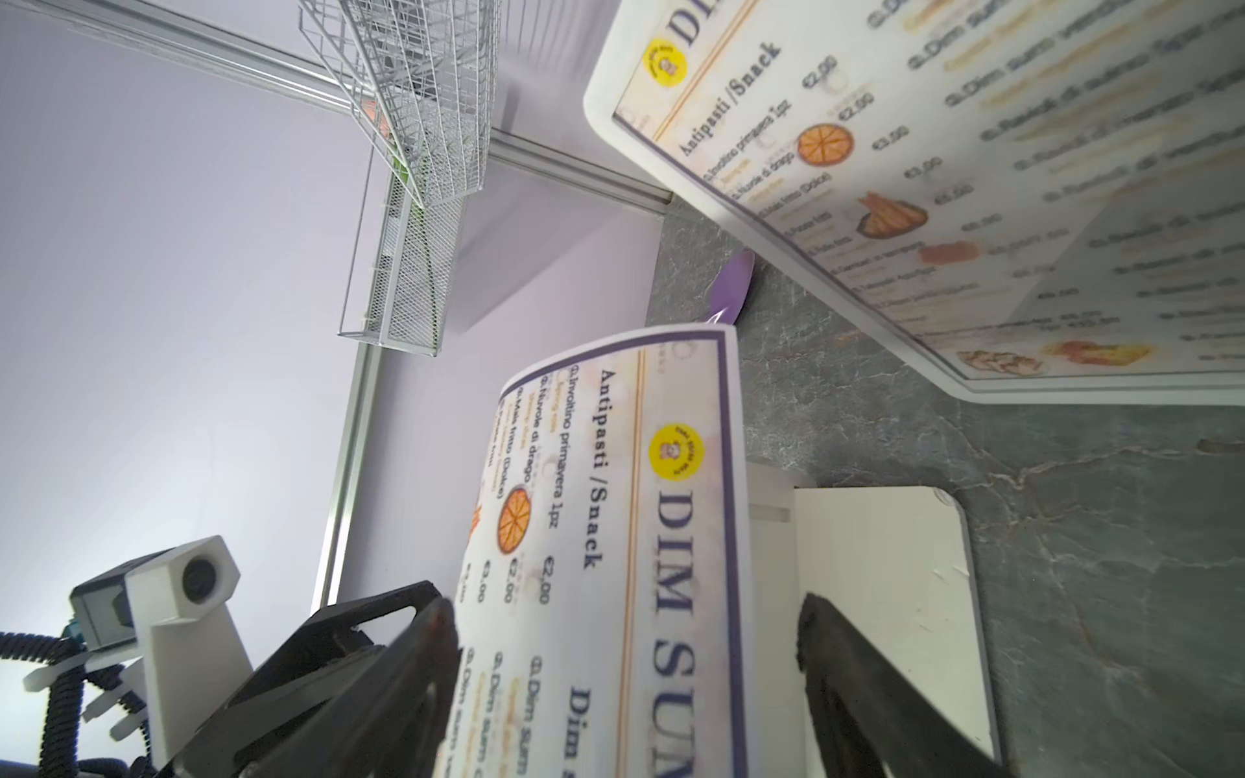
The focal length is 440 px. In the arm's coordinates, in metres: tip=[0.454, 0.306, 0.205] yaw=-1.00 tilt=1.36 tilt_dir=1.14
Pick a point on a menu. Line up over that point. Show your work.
Menu: at (598, 598)
Going straight down, the gripper lands at: (646, 627)
Error right in the picture ≈ -0.011 m
Error up in the picture ≈ 0.006 m
Picture right, in the arm's axes = (cos(yaw), sin(yaw)) = (cos(-1.00), sin(-1.00)) = (0.540, -0.841)
Picture up, in the arm's axes = (-sin(yaw), cos(yaw)) = (0.841, 0.540)
Move = error right × picture right + error up × picture up = -0.011 × (0.540, -0.841) + 0.006 × (0.841, 0.540) = (-0.001, 0.012) m
New position = tip + move = (0.454, 0.306) + (-0.001, 0.012) = (0.453, 0.318) m
Length of the move = √((-0.001)² + 0.012²) = 0.012 m
Lined up already (within 0.02 m)? 0.012 < 0.02, so yes
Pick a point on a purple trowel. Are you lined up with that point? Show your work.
Purple trowel: at (728, 293)
Going straight down, the gripper lands at: (646, 627)
Error right in the picture ≈ -0.187 m (measured in the arm's xy plane; from this camera angle, the point appears right of the landing spot)
Error up in the picture ≈ 0.284 m
Picture right, in the arm's axes = (cos(yaw), sin(yaw)) = (cos(-1.00), sin(-1.00)) = (0.540, -0.841)
Picture up, in the arm's axes = (-sin(yaw), cos(yaw)) = (0.841, 0.540)
Move = error right × picture right + error up × picture up = -0.187 × (0.540, -0.841) + 0.284 × (0.841, 0.540) = (0.138, 0.311) m
New position = tip + move = (0.454, 0.306) + (0.138, 0.311) = (0.592, 0.617) m
Length of the move = √(0.138² + 0.311²) = 0.340 m
Lined up (within 0.02 m)? 0.340 ≥ 0.02, so no
